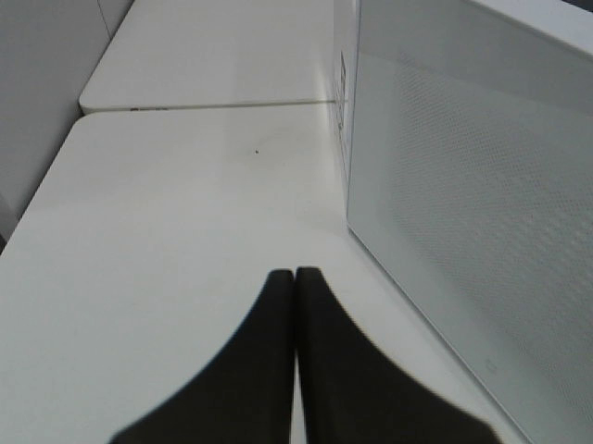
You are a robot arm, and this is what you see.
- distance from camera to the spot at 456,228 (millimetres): 289
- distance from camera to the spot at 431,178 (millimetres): 294
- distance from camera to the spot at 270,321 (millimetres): 91
